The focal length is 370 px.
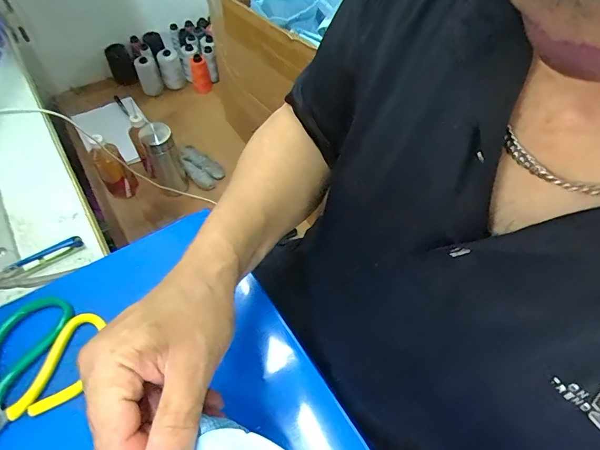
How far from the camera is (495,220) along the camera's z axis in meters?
0.188

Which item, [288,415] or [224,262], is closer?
[224,262]

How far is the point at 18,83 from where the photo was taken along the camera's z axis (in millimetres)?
609

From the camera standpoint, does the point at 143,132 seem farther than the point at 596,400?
Yes

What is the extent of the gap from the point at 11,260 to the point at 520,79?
0.569 meters

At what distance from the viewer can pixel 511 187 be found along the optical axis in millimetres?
175

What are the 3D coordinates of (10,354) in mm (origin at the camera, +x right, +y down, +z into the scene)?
(-274, 122, 351)

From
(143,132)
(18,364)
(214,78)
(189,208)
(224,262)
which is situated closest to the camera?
(224,262)

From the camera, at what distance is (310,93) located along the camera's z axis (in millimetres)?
345

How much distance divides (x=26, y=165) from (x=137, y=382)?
68.6 centimetres

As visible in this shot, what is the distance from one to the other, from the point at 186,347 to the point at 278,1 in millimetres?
593

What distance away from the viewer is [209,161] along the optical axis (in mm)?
1031

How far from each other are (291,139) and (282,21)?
360 mm

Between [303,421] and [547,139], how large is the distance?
0.326 m

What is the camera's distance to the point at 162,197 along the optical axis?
96.8 cm

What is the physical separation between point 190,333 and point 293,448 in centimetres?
21.7

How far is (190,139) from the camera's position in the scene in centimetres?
106.9

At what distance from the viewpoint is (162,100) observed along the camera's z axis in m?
1.168

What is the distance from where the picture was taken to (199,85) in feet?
3.948

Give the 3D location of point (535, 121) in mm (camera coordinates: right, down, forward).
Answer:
(100, -44, 157)

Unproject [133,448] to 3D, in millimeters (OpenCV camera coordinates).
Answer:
(-82, 111, 183)

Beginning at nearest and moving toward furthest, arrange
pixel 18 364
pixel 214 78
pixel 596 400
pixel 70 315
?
1. pixel 596 400
2. pixel 18 364
3. pixel 70 315
4. pixel 214 78

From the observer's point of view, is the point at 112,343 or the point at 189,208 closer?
the point at 112,343
